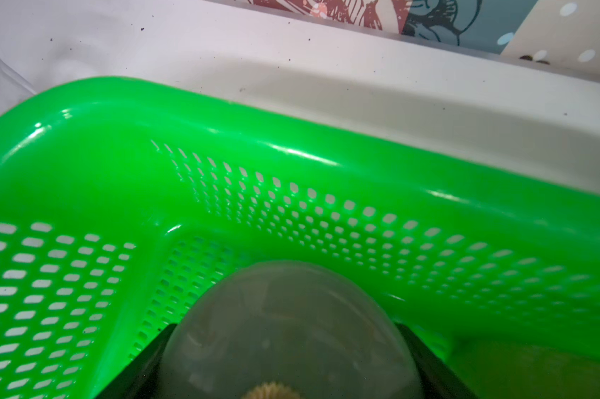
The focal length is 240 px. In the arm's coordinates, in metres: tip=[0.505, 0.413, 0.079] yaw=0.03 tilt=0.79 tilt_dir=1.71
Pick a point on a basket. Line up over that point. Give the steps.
Basket: at (128, 188)
Going straight down, the gripper lands at: (285, 336)
Gap right in the image ≈ -0.086 m
Gap up in the image ≈ 0.064 m
Image right, in the arm's axes = (cos(yaw), sin(yaw)) = (cos(0.03), sin(0.03)) = (1.000, 0.030)
Image up, in the arm's axes = (-sin(yaw), cos(yaw)) = (-0.030, 1.000)
Move = gap right × image right + gap up × image up = -0.086 × (1.000, 0.030) + 0.064 × (-0.030, 1.000) = (-0.088, 0.061) m
Target = tip + move = (0.505, 0.413) + (-0.088, 0.061) = (0.417, 0.474) m
Length of the move = √((-0.088)² + 0.061²) = 0.107 m
Lined up before the move (within 0.02 m)? 0.107 ≥ 0.02, so no
